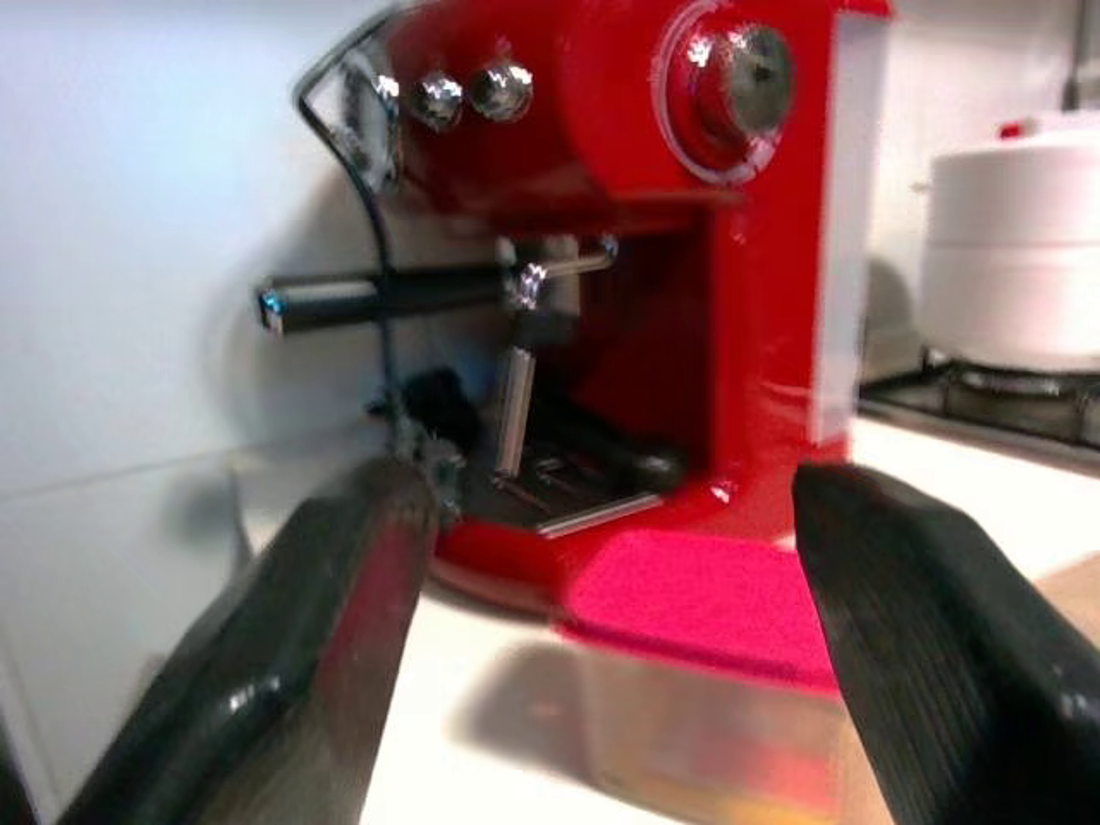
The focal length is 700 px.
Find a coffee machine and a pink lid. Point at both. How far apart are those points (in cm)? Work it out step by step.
Coffee machine: at (662, 158), depth ≈ 29.7 cm
Pink lid: at (724, 605), depth ≈ 21.8 cm
Gap in the image plane ≈ 16.9 cm
Depth gap = 29.7 - 21.8 = 7.9 cm
Straight-line distance = sqrt(gap in the image plane^2 + depth gap^2) = sqrt(16.9^2 + 7.9^2) = 18.7 cm
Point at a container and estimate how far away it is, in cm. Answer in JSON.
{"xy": [715, 717], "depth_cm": 20.8}
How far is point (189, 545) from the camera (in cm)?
46.8
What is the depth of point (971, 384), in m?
0.622
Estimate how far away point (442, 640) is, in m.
0.322
